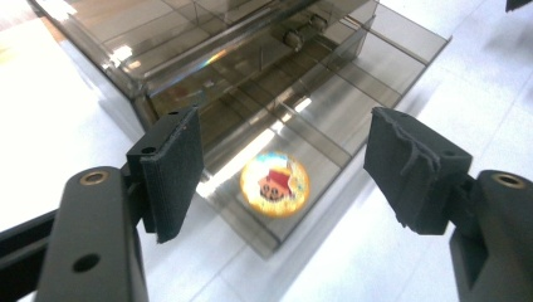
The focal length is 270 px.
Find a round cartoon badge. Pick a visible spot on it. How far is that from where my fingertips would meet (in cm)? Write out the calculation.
Where the fingertips would meet: pixel (278, 139), depth ≈ 10.8 cm
Round cartoon badge: pixel (274, 179), depth ≈ 17.0 cm
Forward = object depth - fingertip depth = 17.0 - 10.8 = 6.2 cm
Right of the fingertips ≈ 0.0 cm
Down from the fingertips ≈ 2.2 cm
Distance = √(forward² + right² + down²) = √(6.2² + 0.0² + 2.2²) = 6.6 cm
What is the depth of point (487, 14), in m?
0.362
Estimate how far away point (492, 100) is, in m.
0.271
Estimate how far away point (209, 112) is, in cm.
24.7
